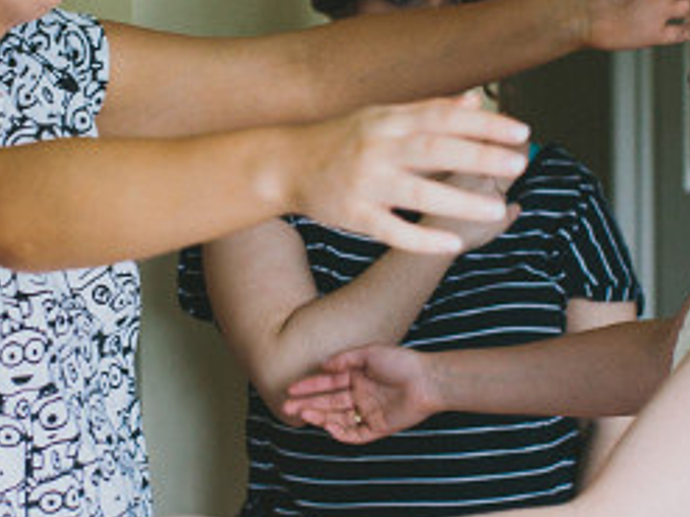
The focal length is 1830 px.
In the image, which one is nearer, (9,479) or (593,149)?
(9,479)

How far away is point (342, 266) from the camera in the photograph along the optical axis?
79.0 inches

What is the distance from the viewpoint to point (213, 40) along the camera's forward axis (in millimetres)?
1949

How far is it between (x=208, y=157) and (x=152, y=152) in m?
0.05

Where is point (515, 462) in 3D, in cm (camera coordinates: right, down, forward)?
(18, 22, 198)

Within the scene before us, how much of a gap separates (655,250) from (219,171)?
2.43 meters

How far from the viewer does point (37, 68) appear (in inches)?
69.2

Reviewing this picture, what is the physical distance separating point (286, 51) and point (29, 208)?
80 cm

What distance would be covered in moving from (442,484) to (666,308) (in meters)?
1.58

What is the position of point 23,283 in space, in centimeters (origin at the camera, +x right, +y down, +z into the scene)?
(-28, 2, 161)

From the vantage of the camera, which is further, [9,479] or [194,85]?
[194,85]

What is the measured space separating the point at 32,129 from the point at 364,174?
0.67 m

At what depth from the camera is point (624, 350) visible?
70.3 inches

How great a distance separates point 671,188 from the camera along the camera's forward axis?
3.40 m

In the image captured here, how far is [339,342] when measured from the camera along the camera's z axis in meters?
1.90

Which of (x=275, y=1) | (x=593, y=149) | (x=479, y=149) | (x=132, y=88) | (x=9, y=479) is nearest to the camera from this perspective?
(x=479, y=149)

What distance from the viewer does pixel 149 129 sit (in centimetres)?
193

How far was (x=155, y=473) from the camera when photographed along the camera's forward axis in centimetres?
241

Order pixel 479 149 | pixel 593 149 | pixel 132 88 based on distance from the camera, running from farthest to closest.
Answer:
1. pixel 593 149
2. pixel 132 88
3. pixel 479 149

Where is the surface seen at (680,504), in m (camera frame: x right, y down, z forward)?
(0.23, 0.17, 1.28)

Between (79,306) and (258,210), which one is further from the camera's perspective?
(79,306)

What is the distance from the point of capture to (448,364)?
1.79 metres

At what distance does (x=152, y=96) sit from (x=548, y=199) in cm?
46
